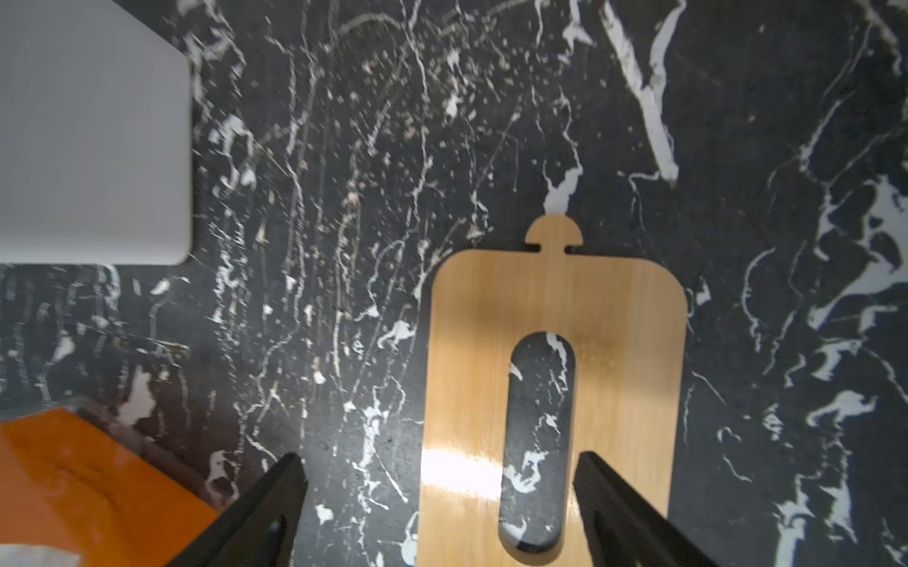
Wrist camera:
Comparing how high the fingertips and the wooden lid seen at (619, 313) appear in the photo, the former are lower.
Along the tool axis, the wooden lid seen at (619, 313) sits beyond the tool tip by 60mm.
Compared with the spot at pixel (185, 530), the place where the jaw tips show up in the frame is higher.
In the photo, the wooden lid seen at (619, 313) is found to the right of the gripper.
